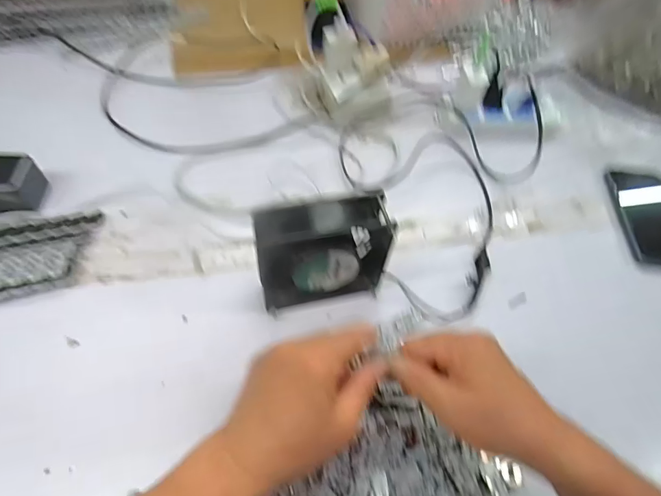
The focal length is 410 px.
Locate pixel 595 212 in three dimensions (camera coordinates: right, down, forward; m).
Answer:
(0.341, -0.045, 0.531)

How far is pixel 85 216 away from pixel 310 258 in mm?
285

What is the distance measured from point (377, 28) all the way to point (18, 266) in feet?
2.01

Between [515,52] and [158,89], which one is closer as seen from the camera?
[158,89]

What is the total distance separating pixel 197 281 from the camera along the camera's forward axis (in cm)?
43.4

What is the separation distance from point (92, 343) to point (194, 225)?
159 mm

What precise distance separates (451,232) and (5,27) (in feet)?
2.48

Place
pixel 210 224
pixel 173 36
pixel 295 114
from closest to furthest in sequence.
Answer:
pixel 210 224, pixel 295 114, pixel 173 36

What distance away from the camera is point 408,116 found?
0.61 metres

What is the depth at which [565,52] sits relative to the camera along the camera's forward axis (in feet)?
2.34

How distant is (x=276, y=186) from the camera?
500mm

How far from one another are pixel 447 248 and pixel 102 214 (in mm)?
398

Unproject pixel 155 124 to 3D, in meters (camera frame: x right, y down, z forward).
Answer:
(-0.245, -0.174, 0.579)

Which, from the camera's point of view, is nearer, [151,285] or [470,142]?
[151,285]

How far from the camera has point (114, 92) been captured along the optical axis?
1.933 ft

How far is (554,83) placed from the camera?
59.9 cm

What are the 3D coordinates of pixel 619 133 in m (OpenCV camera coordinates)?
(0.426, -0.168, 0.609)

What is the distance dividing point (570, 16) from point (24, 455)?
92.9cm

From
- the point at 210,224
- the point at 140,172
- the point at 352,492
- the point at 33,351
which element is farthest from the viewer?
the point at 140,172

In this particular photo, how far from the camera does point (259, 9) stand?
28.50 inches

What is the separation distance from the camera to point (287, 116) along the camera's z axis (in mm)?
595

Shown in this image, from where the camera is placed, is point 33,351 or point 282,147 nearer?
point 33,351

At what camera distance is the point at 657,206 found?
522mm
